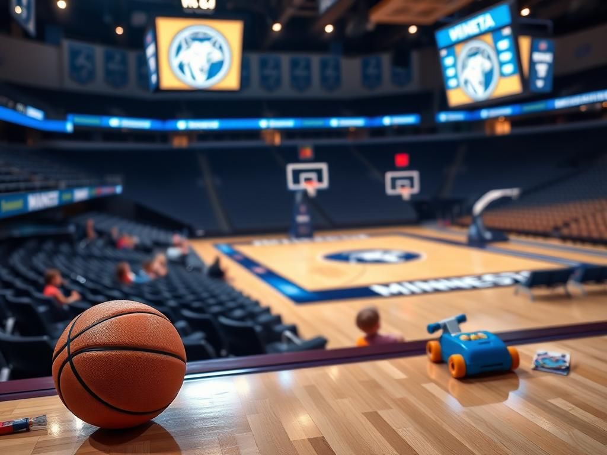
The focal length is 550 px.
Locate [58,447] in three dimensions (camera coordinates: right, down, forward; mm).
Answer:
(-1154, 1034, 2578)

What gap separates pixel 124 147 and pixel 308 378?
74.1ft

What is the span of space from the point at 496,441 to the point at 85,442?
1966mm

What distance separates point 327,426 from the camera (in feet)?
9.20

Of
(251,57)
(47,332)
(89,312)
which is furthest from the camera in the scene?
(251,57)

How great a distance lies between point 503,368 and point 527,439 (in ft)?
2.93

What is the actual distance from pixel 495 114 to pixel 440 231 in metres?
6.11

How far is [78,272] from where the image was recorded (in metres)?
8.59

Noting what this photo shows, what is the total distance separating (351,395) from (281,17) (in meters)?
15.2

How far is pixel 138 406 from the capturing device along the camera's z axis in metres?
2.57

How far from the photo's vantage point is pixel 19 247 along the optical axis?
11.8 m

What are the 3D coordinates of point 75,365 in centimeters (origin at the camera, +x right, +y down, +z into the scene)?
(-105, 64, 253)

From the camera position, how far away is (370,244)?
1831 centimetres

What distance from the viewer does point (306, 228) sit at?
20922 millimetres

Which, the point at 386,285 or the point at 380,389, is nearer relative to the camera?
the point at 380,389

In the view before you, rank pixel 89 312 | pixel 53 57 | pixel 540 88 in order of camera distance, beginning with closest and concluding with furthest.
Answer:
pixel 89 312
pixel 540 88
pixel 53 57

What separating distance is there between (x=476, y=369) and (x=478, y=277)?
8547mm

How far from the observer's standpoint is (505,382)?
3381 millimetres

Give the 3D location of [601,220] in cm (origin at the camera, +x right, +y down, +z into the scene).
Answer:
(910, -23, 1672)

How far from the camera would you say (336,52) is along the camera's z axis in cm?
2583

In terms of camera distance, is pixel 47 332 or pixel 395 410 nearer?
pixel 395 410

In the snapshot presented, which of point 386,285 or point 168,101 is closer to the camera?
point 386,285

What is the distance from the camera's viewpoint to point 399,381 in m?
3.44
